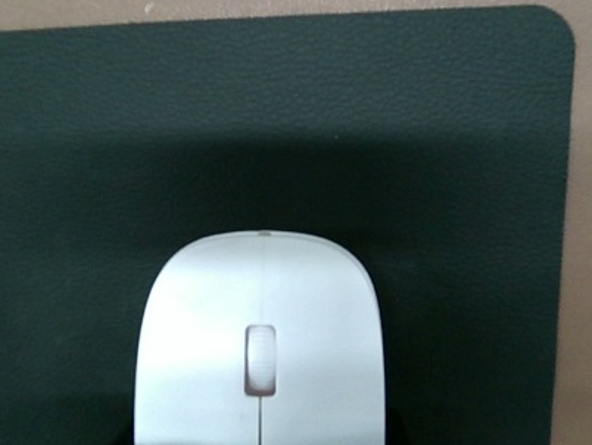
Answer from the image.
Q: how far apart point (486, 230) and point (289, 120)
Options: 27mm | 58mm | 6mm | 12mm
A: 58mm
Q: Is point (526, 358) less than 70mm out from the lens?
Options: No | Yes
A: No
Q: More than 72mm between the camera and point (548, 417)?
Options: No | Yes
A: Yes
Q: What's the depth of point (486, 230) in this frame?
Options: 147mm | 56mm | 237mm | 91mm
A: 147mm
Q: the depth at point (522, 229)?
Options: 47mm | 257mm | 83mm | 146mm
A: 146mm
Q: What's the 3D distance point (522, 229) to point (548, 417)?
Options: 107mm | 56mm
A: 56mm
